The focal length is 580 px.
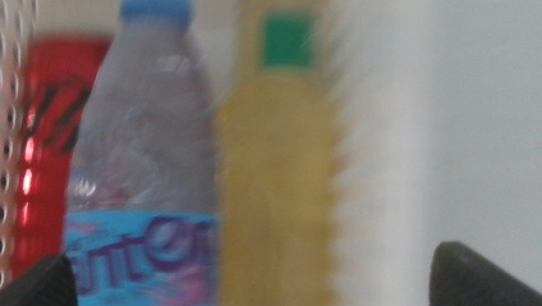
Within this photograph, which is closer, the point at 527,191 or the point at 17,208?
the point at 17,208

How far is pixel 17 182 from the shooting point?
281 millimetres

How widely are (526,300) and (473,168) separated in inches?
9.62

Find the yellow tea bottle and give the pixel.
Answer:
[280,193]

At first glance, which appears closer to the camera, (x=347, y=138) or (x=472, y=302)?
(x=472, y=302)

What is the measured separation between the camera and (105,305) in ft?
0.666

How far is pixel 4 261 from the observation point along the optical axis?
272 mm

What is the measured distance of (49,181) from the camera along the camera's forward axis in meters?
0.280

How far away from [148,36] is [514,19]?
21.6 cm

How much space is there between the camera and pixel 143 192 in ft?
0.679

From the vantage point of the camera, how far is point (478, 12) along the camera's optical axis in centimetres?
33.6

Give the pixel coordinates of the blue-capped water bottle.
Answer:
(145,179)

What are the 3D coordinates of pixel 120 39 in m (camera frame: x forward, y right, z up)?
(0.236, -0.062, 0.047)

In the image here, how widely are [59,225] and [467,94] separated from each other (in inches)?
9.01

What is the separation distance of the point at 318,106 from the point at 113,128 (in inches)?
4.59

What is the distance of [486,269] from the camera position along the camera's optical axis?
0.341 feet

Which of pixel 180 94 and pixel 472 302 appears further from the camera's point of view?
pixel 180 94

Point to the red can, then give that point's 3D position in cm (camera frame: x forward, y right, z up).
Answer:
(54, 155), at (28.1, -10.7, -0.1)

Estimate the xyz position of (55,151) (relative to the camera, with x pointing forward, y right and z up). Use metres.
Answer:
(0.281, -0.107, 0.001)

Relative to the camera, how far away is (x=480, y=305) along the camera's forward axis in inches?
3.89
